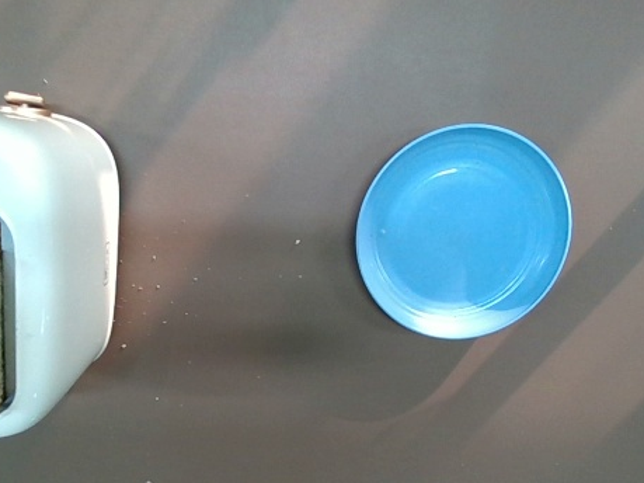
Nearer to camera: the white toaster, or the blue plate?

The white toaster is nearer.

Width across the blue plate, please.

My estimate is 20.1 centimeters.

